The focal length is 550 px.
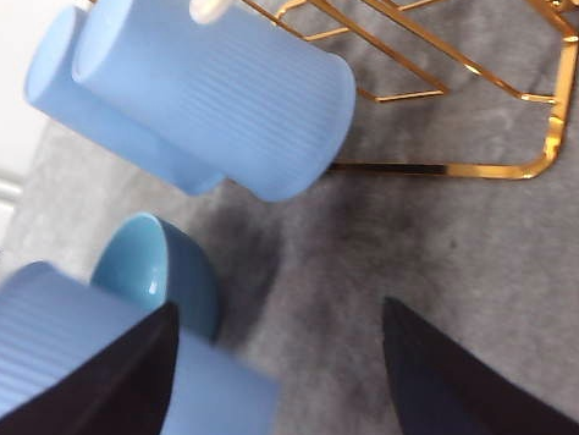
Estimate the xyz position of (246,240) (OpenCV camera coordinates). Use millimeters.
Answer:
(-28, 15, 360)

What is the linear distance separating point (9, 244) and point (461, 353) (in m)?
0.854

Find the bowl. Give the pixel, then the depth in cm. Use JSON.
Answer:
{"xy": [152, 262], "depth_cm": 39.0}

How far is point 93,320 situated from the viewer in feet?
0.700

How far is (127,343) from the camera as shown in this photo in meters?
0.100

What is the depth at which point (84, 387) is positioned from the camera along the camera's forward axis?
8.6cm

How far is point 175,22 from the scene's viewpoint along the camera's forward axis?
20.6cm

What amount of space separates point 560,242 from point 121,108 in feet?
0.596

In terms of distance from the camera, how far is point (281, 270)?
12.74 inches

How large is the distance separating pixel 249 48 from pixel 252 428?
152 mm

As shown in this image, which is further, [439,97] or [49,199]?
[49,199]

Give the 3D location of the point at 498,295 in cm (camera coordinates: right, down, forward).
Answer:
(8.2, 3.0, 22.0)

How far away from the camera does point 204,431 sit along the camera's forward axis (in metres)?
0.210

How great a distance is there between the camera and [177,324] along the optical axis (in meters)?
0.123

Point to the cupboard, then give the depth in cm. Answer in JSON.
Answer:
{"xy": [561, 54], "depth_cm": 22.3}

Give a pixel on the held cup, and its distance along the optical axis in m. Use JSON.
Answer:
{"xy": [11, 359], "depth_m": 0.195}

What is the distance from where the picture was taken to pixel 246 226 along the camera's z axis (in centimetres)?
36.4

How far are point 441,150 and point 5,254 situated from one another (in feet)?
2.466

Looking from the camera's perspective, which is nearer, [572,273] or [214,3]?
[214,3]

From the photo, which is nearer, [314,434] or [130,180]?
[314,434]
